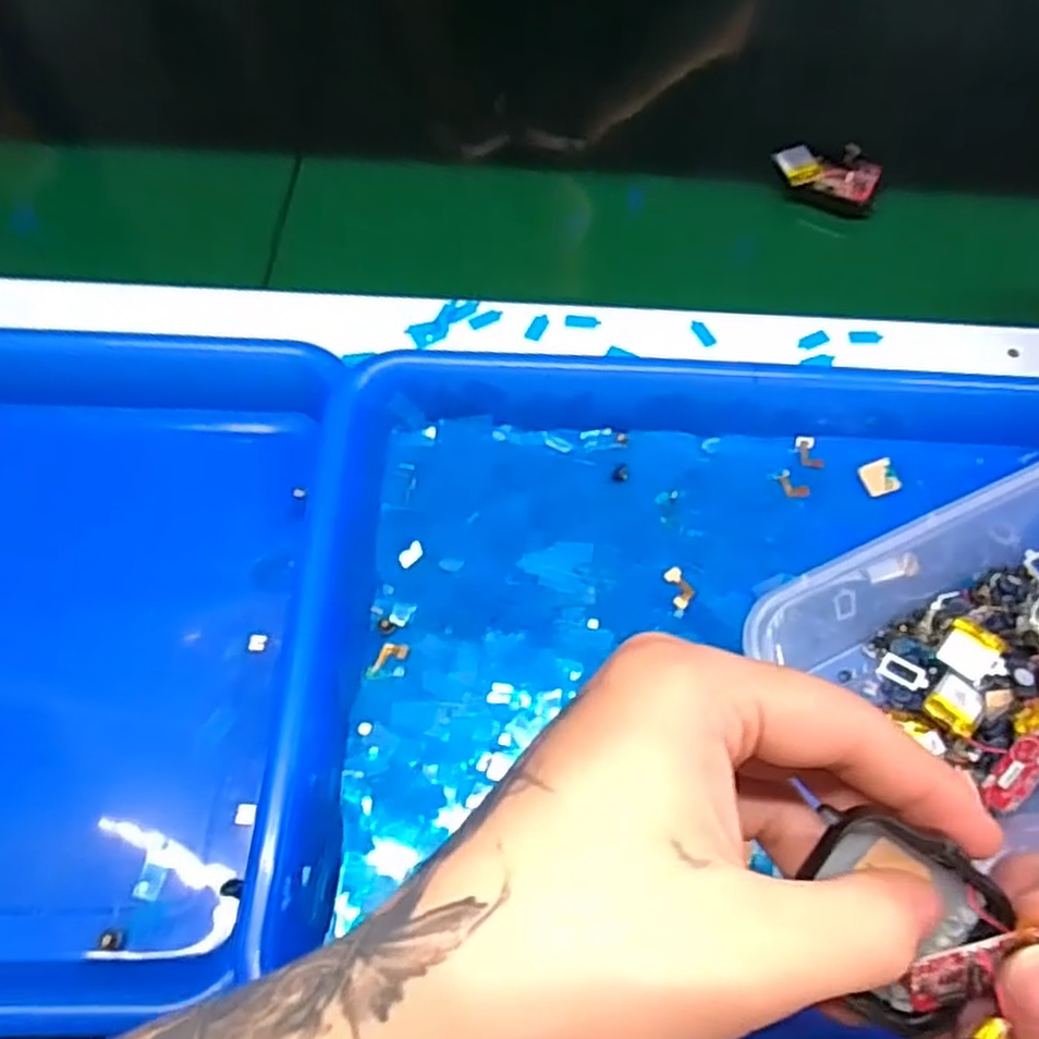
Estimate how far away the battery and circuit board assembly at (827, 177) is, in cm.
43.0
